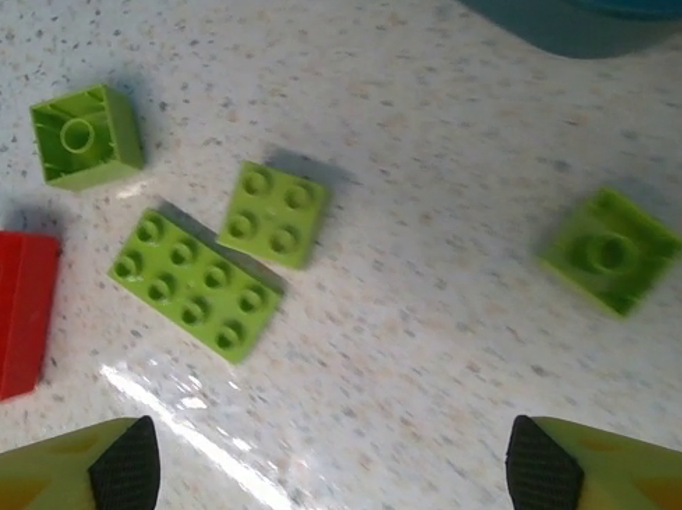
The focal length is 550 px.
If this photo were mirrored left to right, would the lime green brick near (175, 272) end up on the right half?
Answer:
yes
From the camera's view, which side of the red lego near (2, 272) should you push, left or right, to slide it toward the lime green brick near (175, 272)?
Answer:
left
If a plan requires the red lego near (2, 272) to be left of the gripper in the camera view, is that requirement met?
Answer:
yes
